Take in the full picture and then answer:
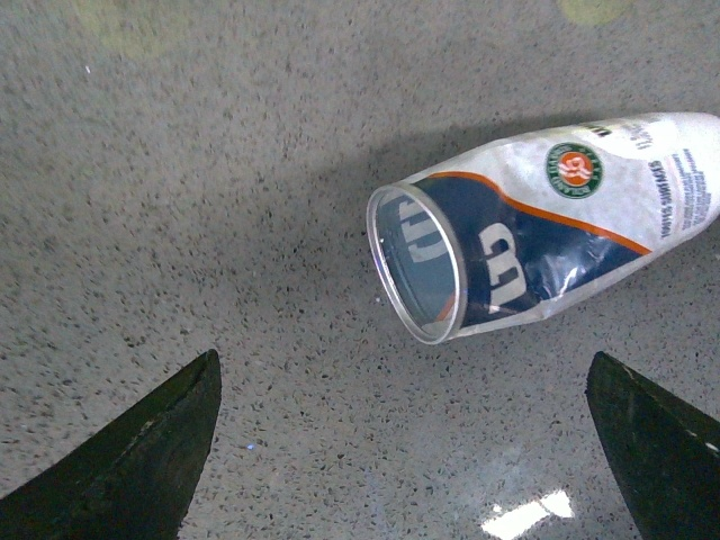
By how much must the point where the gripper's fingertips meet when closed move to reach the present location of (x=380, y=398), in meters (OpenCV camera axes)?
(0.002, 0.041, 0.126)

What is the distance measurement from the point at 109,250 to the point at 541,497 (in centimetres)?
25.2

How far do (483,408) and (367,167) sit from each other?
0.486 ft

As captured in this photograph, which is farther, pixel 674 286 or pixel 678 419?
pixel 674 286

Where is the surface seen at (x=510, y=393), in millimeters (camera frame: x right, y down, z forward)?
(84, 65, 249)

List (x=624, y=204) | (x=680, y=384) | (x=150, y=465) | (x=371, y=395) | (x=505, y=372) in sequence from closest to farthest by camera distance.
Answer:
(x=150, y=465) → (x=624, y=204) → (x=371, y=395) → (x=505, y=372) → (x=680, y=384)

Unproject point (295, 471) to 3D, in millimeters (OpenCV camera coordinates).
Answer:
(-30, 91, 209)

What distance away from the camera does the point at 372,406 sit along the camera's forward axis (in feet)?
0.740

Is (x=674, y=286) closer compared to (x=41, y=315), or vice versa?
(x=41, y=315)

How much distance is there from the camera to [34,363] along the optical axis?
18.9 centimetres

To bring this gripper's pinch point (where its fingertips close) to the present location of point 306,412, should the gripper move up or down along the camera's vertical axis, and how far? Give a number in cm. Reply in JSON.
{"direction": "down", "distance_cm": 4.4}

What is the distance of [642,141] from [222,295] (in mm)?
212

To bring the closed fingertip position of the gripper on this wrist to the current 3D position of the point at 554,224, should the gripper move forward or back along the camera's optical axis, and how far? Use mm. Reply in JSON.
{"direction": "forward", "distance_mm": 82}

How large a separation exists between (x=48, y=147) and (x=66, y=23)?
0.237 feet

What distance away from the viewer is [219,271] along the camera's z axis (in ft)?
0.720

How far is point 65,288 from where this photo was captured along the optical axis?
20.0cm

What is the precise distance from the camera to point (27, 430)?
18.3 cm

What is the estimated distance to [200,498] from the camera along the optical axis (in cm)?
19.6

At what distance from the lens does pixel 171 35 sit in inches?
9.63

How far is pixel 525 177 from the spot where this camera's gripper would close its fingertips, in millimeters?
121

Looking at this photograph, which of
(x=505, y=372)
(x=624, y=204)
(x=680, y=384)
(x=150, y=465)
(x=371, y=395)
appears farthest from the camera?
(x=680, y=384)

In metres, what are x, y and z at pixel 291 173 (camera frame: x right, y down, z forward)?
(-0.036, -0.055, 0.242)

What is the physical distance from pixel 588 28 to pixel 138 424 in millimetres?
392

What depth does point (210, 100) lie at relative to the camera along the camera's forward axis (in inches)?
9.48

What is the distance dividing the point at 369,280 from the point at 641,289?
7.20 inches

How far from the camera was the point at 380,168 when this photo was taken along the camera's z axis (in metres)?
0.257

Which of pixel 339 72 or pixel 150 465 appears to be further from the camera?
pixel 339 72
